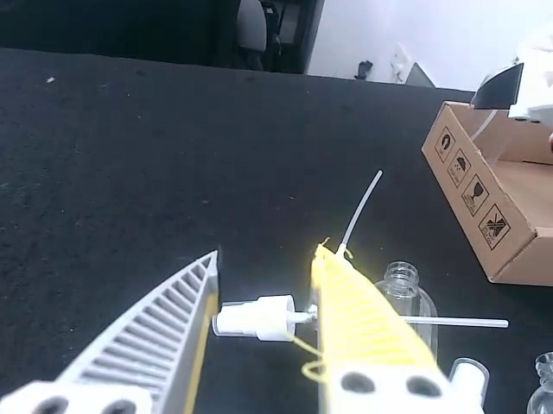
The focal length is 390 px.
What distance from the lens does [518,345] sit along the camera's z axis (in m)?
0.251

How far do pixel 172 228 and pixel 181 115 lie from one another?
16.1cm

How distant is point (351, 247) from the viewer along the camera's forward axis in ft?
0.980

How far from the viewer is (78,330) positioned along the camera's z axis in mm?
225

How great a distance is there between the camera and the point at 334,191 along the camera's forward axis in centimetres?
34.7

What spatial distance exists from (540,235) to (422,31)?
1532 millimetres

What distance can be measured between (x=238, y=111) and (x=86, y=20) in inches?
15.42

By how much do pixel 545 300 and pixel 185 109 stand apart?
35.8 cm

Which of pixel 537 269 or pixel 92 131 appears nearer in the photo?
pixel 537 269

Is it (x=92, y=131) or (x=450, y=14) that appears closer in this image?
(x=92, y=131)

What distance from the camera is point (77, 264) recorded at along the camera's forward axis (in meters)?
0.258

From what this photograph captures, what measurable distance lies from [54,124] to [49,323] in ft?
0.699

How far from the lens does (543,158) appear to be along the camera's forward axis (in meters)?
0.410

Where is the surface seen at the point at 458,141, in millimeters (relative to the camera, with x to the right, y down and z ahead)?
(172, -54, 352)

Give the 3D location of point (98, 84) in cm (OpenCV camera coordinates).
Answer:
(-18.1, -12.7, 42.9)

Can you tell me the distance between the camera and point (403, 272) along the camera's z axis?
279 millimetres

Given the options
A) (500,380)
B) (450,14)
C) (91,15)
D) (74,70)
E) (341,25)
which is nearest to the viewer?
(500,380)

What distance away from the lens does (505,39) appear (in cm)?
112.6

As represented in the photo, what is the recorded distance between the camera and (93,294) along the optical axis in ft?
0.795

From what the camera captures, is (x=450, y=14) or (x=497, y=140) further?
(x=450, y=14)

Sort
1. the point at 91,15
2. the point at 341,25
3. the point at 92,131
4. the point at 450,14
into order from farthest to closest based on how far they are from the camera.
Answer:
the point at 341,25 → the point at 450,14 → the point at 91,15 → the point at 92,131

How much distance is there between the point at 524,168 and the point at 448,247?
165mm

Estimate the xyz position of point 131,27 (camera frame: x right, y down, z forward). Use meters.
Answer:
(-0.224, -0.295, 0.668)
